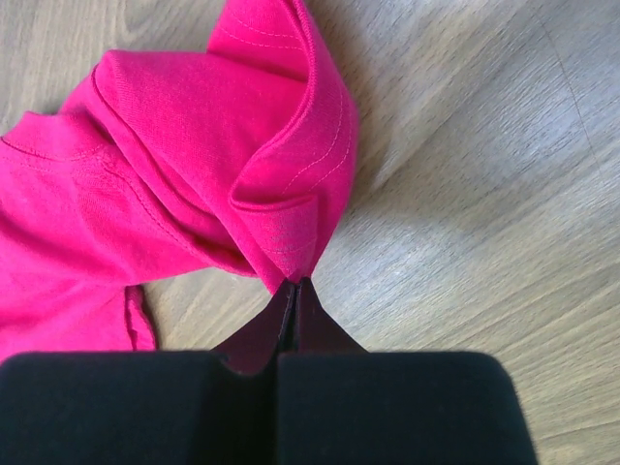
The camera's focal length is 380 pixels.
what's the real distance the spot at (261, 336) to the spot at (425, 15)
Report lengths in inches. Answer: approximately 4.6 in
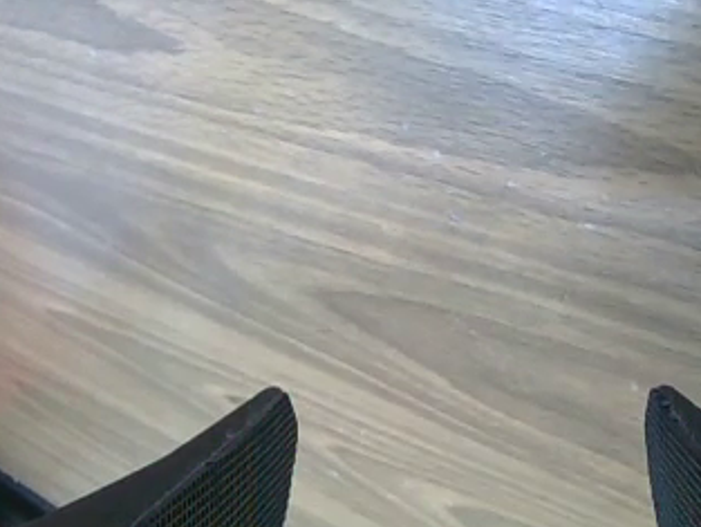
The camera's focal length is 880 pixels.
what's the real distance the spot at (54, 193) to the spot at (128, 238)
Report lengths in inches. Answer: approximately 1.4 in
